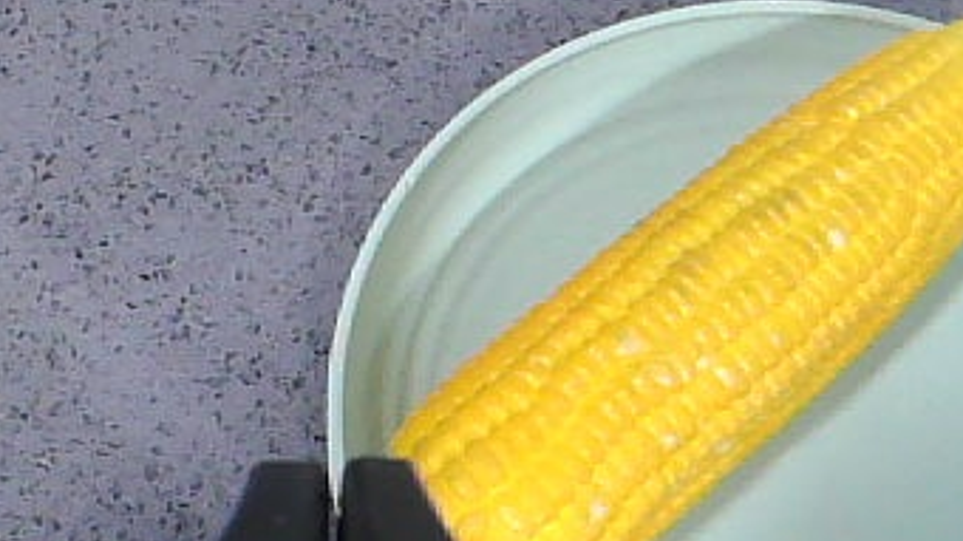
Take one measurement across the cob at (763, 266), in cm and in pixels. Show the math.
True size ≈ 4.6 cm
Opposite edges: (693, 181), (845, 364)
Apparent size = √((845 − 693)² + (364 − 181)²) = 238 px
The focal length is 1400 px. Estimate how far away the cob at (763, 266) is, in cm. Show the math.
Depth = focal length × true size / apparent size = 1400 × 4.6 / 238 = 27.1 cm
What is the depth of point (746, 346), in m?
0.26
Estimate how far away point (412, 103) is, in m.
0.34
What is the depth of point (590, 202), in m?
0.32
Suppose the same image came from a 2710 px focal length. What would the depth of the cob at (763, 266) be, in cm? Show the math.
Depth = focal length × true size / apparent size = 2710 × 4.6 / 238 = 52.4 cm
